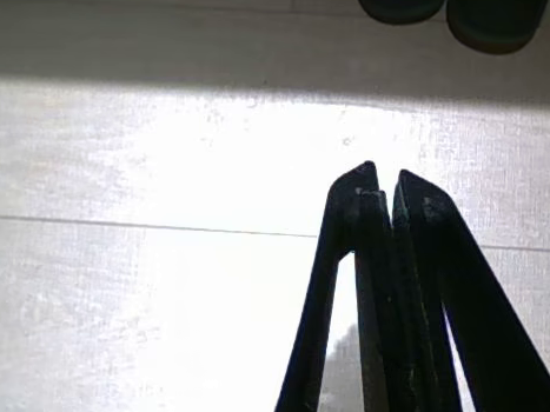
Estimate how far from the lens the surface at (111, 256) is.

around 63.2 cm

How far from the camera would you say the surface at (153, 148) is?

around 64.8 cm

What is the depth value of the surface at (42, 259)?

around 63.5 cm

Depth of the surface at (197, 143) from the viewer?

around 64.6 cm

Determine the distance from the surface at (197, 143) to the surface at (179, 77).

around 6.1 cm

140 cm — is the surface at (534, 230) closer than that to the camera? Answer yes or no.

yes

